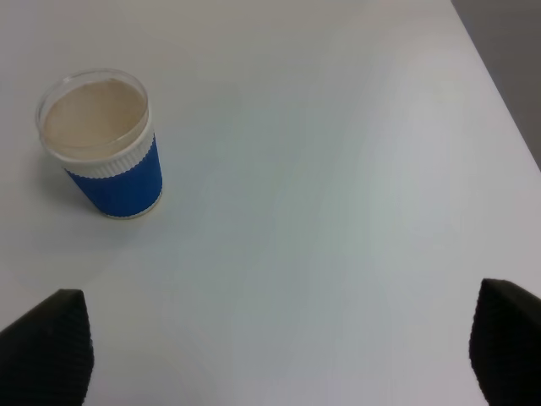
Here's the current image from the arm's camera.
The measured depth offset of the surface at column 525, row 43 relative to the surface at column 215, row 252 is 379 mm.
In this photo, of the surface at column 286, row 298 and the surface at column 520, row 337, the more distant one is the surface at column 286, row 298.
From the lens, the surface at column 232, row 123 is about 482 mm away.
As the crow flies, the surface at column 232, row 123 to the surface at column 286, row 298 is 187 mm.
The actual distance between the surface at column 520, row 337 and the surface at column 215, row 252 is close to 311 mm.
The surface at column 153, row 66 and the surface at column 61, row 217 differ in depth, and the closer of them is the surface at column 61, row 217.
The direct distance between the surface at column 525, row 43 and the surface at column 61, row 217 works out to 710 mm.
